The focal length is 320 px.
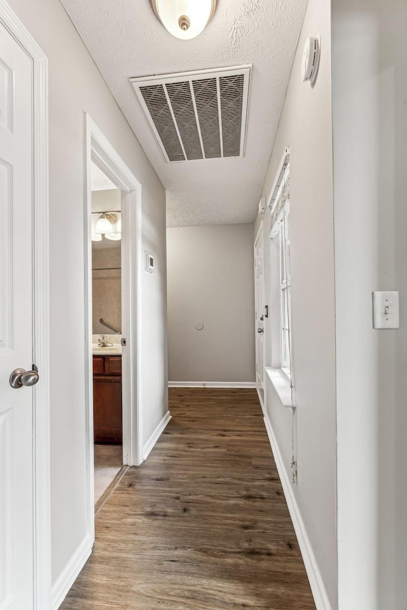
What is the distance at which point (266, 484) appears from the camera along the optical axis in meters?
2.06

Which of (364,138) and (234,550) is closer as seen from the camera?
(364,138)

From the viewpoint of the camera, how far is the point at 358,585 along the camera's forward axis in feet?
3.26

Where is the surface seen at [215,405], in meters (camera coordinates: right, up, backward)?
(0.15, -1.21, -3.87)

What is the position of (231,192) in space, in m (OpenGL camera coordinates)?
(0.31, 1.24, -3.52)

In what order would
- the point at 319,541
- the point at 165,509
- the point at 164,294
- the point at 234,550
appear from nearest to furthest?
the point at 319,541 < the point at 234,550 < the point at 165,509 < the point at 164,294

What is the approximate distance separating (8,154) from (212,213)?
133 inches

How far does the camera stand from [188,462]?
2.39 meters

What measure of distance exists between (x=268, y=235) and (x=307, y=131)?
1663 mm

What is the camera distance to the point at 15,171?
3.43 feet

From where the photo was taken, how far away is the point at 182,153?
8.54 ft

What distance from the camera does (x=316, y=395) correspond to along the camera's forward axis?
125 centimetres

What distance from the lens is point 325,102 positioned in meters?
1.09

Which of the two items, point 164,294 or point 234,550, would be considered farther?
point 164,294

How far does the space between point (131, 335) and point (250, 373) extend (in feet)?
9.16

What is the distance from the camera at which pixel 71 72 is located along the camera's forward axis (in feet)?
4.71

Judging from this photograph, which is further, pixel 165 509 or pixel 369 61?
pixel 165 509

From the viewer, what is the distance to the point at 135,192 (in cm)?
235

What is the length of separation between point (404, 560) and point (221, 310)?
12.8 ft

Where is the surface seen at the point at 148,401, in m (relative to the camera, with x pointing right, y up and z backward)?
(-0.45, -0.80, -2.63)

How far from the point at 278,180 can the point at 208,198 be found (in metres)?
1.67

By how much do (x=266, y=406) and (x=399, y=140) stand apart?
2.73m

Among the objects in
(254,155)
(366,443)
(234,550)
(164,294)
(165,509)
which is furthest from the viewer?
(164,294)
